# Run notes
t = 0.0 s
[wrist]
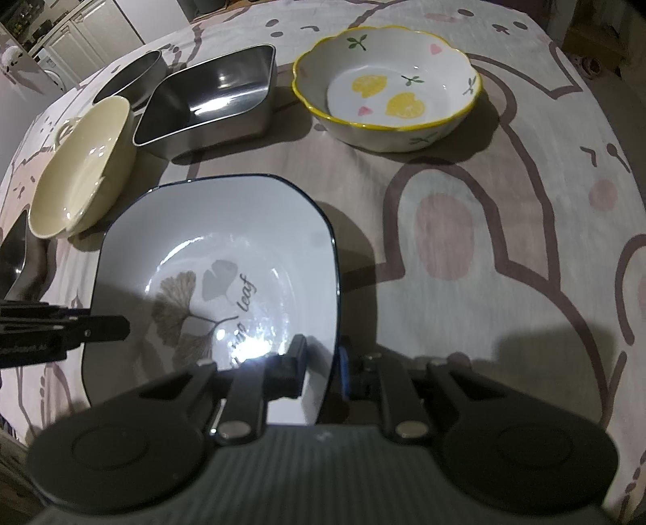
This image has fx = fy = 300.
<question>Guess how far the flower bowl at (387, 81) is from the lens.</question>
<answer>Approx. 227 millimeters</answer>
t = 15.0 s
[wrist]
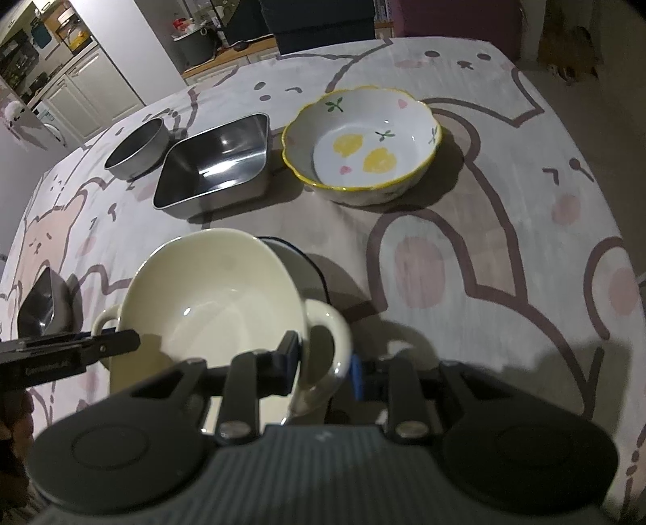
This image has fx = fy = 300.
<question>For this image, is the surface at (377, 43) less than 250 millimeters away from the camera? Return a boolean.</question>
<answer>False</answer>
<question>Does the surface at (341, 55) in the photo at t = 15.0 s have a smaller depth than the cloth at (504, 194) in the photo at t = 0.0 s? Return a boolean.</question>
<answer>False</answer>
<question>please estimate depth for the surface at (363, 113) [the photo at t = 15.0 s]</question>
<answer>Approx. 297 millimeters</answer>
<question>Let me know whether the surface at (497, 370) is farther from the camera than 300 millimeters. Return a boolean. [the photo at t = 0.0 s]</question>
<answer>False</answer>
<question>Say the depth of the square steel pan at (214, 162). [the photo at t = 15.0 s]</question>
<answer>Approx. 337 millimeters</answer>
